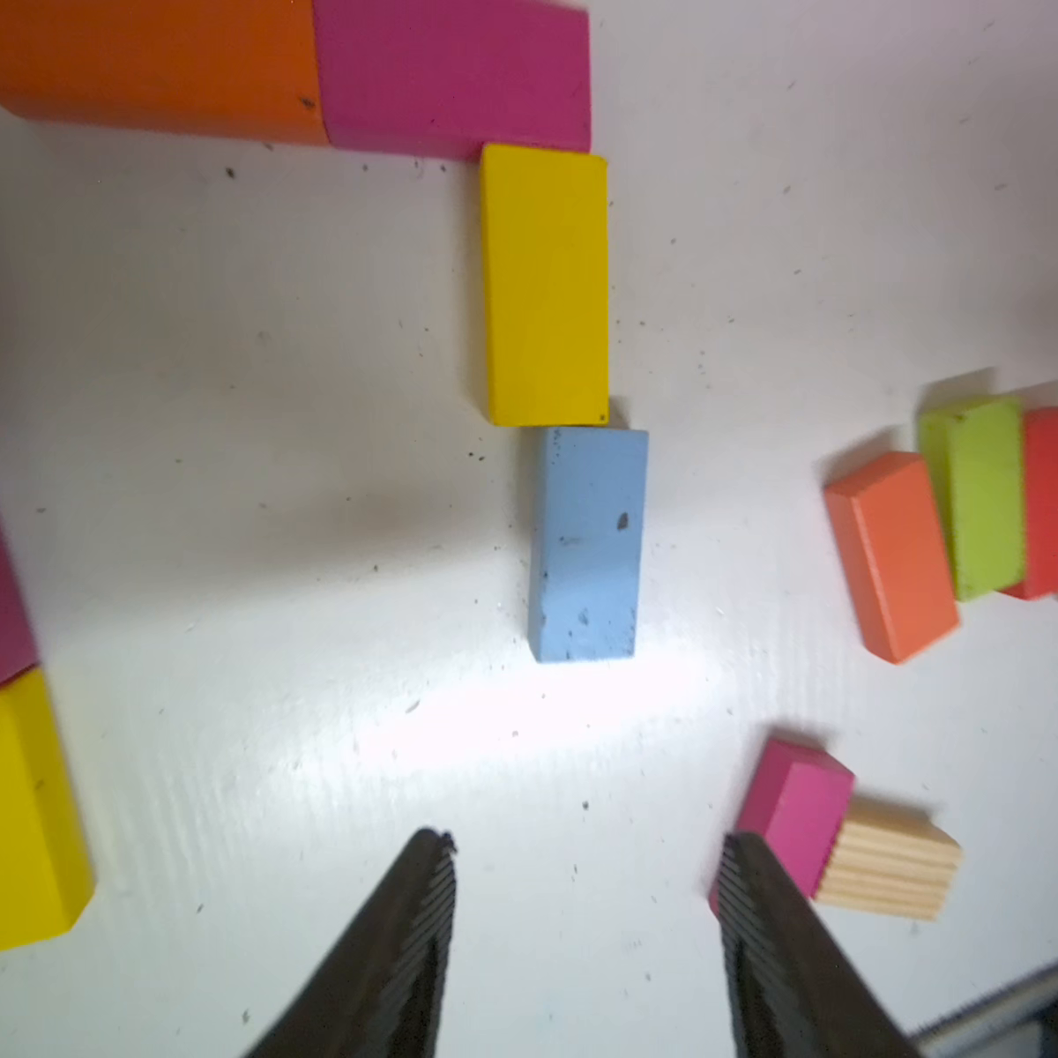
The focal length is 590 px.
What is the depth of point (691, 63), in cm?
15.3
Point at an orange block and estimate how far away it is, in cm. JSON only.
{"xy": [883, 512], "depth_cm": 17.8}
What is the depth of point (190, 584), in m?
0.142
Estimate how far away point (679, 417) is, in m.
0.169
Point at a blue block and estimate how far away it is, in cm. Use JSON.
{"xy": [589, 497], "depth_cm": 15.1}
